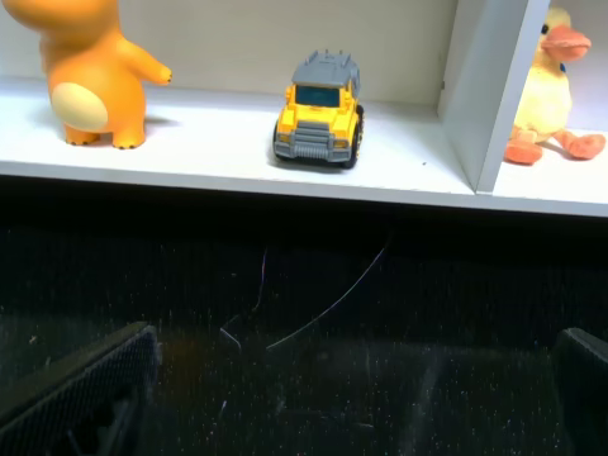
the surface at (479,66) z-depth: 0.299 m
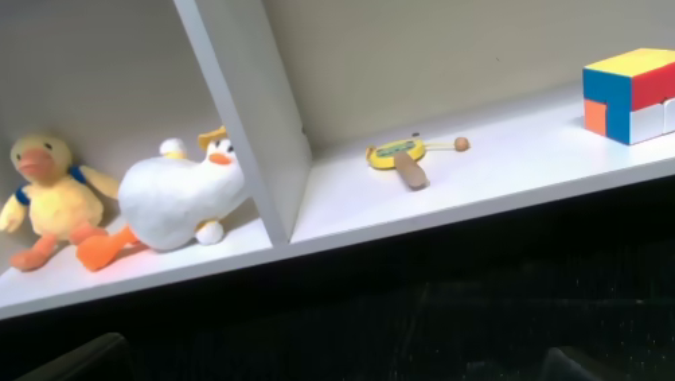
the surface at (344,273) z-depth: 0.419 m
